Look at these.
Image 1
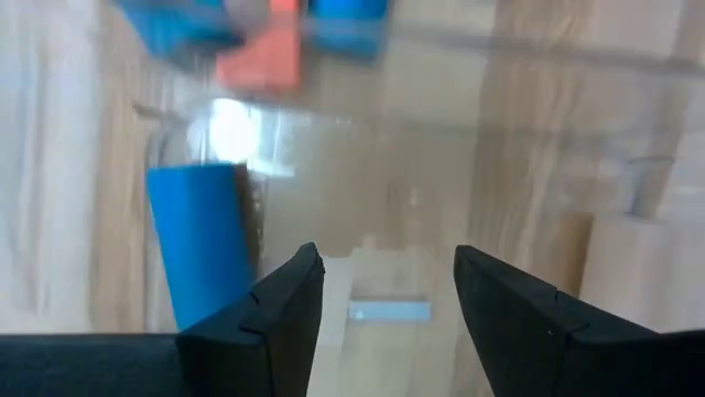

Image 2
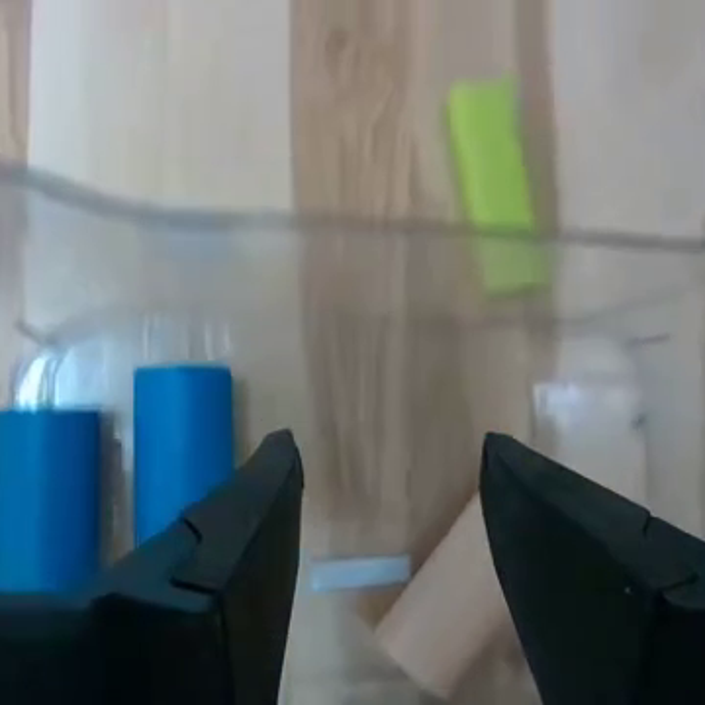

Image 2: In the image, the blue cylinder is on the left.
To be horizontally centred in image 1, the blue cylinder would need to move right.
